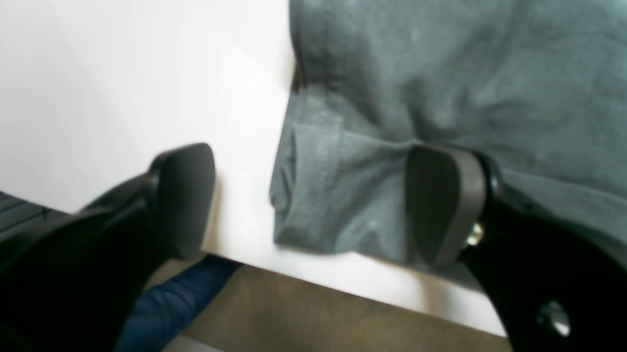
Operator: distance from camera to point (425,142)? Use a full sentence.
Robot: The distance between the lens and point (425,142) is 11.3 cm.
Operator: How far is point (18,213) from me, looking through this camera? Use a full sentence.
Robot: The depth of point (18,213) is 42.4 cm.
Operator: Range to point (341,77)? Use a full sentence.
Robot: Along the camera's viewing axis, point (341,77) is 10.8 cm out.
Operator: Estimate depth: point (534,160). Use a full sentence.
Robot: From the lens, point (534,160) is about 10.5 cm away.
Operator: Estimate the distance from the camera to point (544,33). Use a full sentence.
Robot: Point (544,33) lies at roughly 9.5 cm from the camera.
Operator: So how far is point (544,33) from point (161,56)? Use a full sentence.
Robot: The distance from point (544,33) to point (161,56) is 15.2 cm.
Operator: Tell me which of point (234,330) and point (161,56) is more distant from the lens. Use a full sentence.
Robot: Of point (234,330) and point (161,56), the one sitting further away is point (234,330).
Operator: Can you estimate how far point (534,160) is from point (341,77)? Use a full sentence.
Robot: Taking depth into account, point (341,77) and point (534,160) are 7.9 cm apart.
